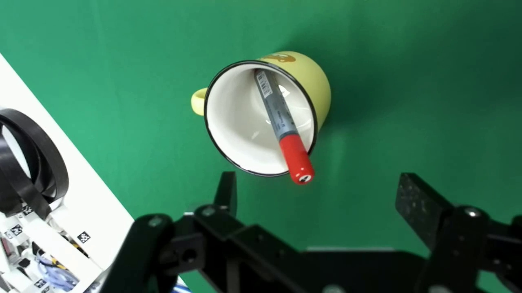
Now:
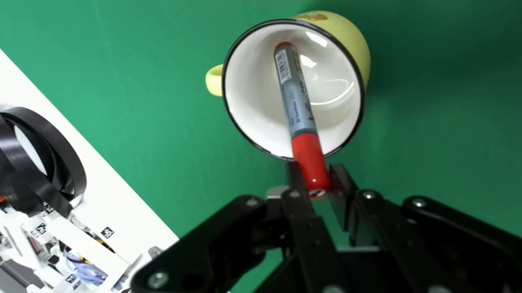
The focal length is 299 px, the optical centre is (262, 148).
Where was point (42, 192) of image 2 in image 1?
[23, 193]
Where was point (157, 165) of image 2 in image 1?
[140, 173]
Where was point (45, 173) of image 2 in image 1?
[28, 174]
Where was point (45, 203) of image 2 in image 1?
[24, 204]
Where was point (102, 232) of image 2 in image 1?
[79, 236]
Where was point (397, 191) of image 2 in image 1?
[353, 209]
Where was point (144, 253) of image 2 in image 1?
hidden
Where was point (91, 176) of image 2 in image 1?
[74, 180]
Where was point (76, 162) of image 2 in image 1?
[60, 165]
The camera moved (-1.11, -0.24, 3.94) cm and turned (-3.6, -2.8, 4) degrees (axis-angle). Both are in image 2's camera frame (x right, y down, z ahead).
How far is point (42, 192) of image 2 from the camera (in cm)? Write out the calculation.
Same point in image 1: (23, 193)
Lens distortion: small
Without the rotation = (23, 193) rotated by (3.6, 2.8, -4) degrees = (51, 188)
Shift in x = 51 - 42 = 9 px, too small to triangulate
Estimated depth: about 52.8 cm
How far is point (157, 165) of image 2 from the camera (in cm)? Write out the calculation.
Same point in image 1: (140, 173)
Lens distortion: small
Without the rotation = (140, 173) rotated by (3.6, 2.8, -4) degrees = (159, 162)
Shift in y = 162 - 165 = -3 px, too small to triangulate
Estimated depth: about 42.9 cm
